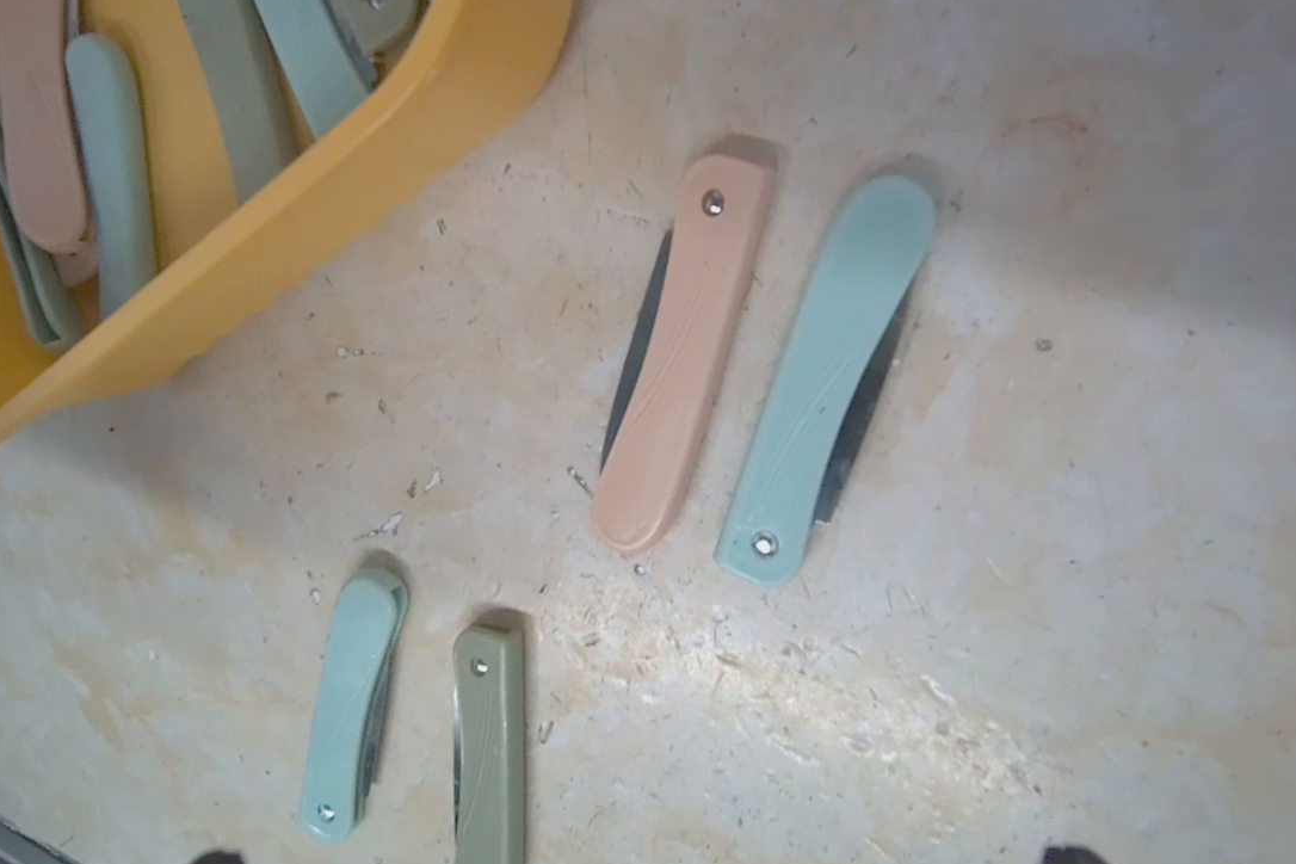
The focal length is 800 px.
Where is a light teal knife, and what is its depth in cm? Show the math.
Pixel: (835, 358)
Edge pixels: (754, 582), (902, 176)
Size in pixels = √((902 − 754)² + (582 − 176)²) = 432 px
Physical size ≈ 9.7 cm
Distance = focal length × physical size ÷ size in pixels = 800 × 9.7 ÷ 432 = 18.0 cm
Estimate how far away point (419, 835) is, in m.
0.269
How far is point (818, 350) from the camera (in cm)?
18.9
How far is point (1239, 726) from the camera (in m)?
0.178
